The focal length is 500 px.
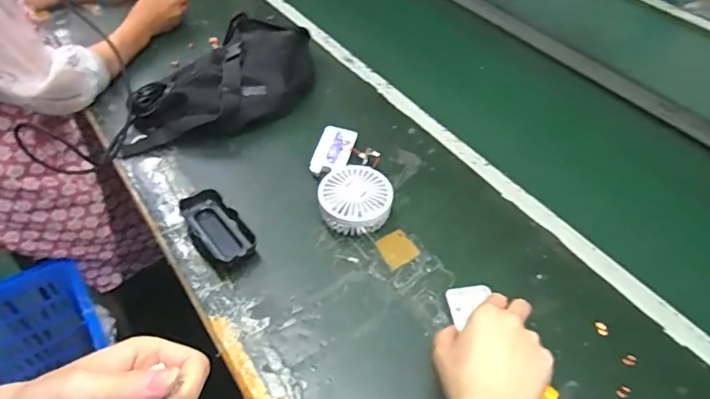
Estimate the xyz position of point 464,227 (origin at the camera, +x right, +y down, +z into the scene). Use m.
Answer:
(0.136, 0.035, 0.624)

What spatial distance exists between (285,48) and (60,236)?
1.684 feet

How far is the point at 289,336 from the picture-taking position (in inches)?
20.63

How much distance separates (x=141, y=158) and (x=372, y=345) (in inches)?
16.20

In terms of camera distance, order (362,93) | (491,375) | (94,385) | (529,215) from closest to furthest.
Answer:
(94,385) < (491,375) < (529,215) < (362,93)

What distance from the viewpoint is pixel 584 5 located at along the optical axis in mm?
1166

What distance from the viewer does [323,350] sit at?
0.52 metres

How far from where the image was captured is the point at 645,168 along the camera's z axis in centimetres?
77.3

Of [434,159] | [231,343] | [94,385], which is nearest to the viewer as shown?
[94,385]

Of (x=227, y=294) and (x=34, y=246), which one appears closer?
(x=227, y=294)

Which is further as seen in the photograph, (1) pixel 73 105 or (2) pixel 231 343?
(1) pixel 73 105

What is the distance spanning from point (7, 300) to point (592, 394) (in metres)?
0.98

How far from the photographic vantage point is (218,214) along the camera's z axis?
622 mm

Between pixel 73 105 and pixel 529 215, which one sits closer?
pixel 529 215

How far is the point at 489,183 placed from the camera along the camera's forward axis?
682mm

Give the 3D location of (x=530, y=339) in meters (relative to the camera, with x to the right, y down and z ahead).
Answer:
(0.146, 0.117, 0.416)

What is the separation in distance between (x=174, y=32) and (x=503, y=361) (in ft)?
2.56

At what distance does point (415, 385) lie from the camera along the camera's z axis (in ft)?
1.61

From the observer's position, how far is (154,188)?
27.34 inches

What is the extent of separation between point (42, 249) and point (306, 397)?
64.4cm

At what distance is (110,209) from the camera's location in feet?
2.92

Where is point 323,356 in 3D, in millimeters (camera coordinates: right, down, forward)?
(-32, 160, 511)

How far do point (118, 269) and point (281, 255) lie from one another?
1.904ft
